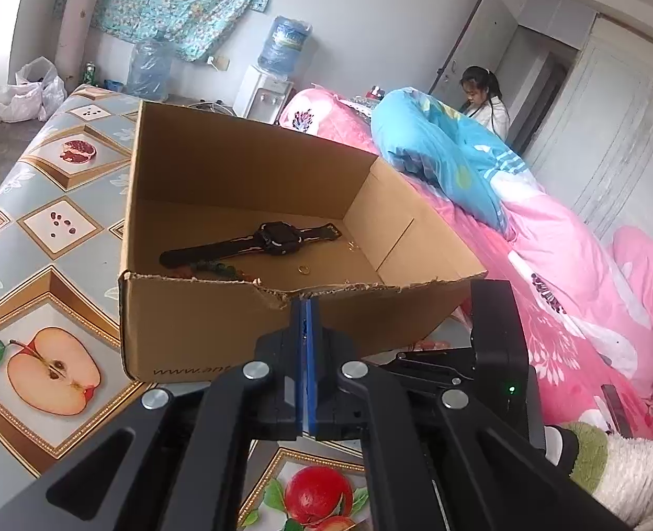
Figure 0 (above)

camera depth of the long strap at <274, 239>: 34.1cm
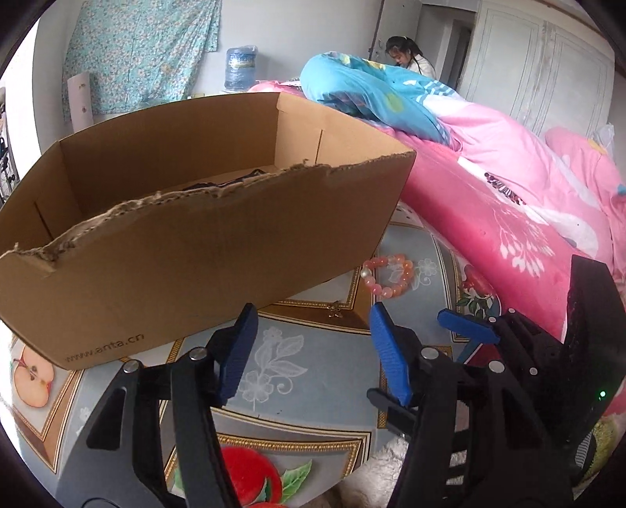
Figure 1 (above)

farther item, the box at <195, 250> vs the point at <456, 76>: The point at <456, 76>
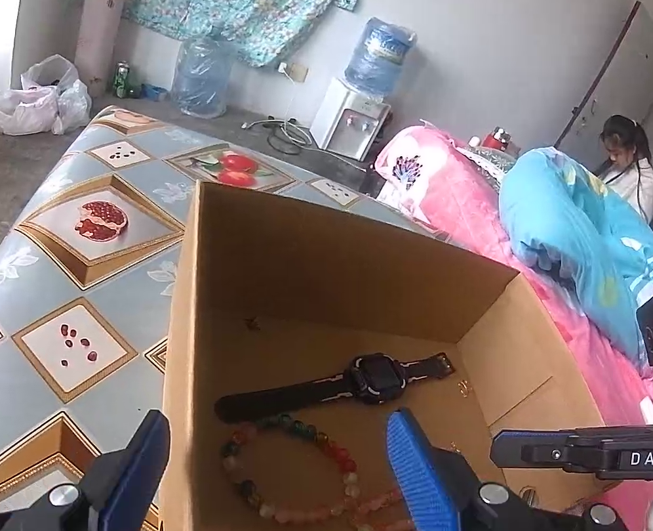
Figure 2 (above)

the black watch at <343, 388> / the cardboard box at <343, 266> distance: 9.5cm
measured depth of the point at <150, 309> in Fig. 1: 10.7cm
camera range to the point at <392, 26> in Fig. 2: 169.4cm
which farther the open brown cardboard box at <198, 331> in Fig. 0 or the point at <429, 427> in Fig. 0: The open brown cardboard box at <198, 331> in Fig. 0
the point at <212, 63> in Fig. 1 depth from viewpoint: 141.7cm
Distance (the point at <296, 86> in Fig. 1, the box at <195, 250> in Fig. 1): 83.2cm
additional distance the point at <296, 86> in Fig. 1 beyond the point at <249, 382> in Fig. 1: 57.4cm
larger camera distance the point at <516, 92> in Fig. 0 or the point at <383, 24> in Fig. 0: The point at <516, 92> in Fig. 0
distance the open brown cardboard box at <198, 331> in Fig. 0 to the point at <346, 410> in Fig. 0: 10.8cm
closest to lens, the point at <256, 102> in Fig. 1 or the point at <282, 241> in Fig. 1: The point at <282, 241> in Fig. 1
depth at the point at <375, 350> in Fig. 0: 29.7cm
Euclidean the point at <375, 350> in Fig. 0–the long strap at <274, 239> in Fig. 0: 15.6cm
